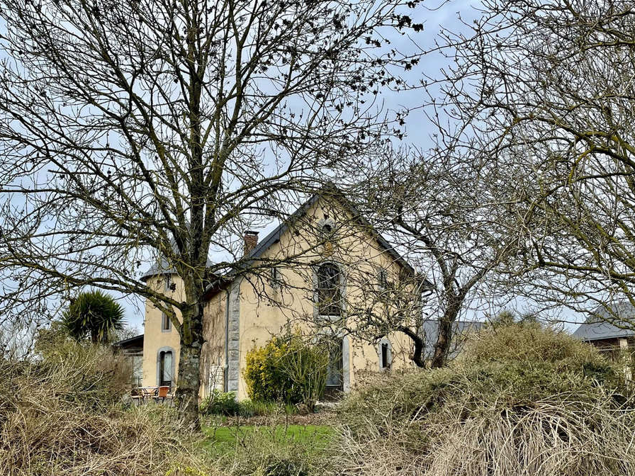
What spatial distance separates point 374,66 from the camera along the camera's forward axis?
333 inches

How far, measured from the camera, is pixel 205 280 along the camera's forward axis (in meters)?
9.59

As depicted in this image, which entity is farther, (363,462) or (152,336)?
(152,336)

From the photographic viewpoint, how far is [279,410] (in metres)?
13.8

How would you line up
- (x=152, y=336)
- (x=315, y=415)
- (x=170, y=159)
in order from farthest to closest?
(x=152, y=336), (x=315, y=415), (x=170, y=159)

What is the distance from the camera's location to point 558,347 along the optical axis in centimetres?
1118

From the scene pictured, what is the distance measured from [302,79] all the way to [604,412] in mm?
6372

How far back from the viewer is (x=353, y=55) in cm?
880

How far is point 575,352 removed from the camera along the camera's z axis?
1080 centimetres

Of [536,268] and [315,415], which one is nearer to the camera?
[536,268]

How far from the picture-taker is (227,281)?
31.7 feet

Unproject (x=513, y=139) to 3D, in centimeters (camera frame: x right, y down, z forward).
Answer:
(168, -85, 511)

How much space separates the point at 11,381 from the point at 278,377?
37.2 ft

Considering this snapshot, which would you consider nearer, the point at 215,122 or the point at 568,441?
the point at 568,441

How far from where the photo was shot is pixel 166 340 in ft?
71.2

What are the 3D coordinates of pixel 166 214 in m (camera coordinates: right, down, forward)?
(-2.16, -0.33, 8.36)

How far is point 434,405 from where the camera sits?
599 centimetres

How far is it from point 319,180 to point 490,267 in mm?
3894

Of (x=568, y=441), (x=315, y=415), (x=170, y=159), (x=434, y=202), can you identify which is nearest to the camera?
(x=568, y=441)

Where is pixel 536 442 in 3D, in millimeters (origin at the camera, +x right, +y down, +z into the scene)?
(1806, 1685, 4850)

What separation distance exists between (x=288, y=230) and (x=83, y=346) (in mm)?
4732

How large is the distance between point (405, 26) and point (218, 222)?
3.66m

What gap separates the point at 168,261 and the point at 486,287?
4436mm
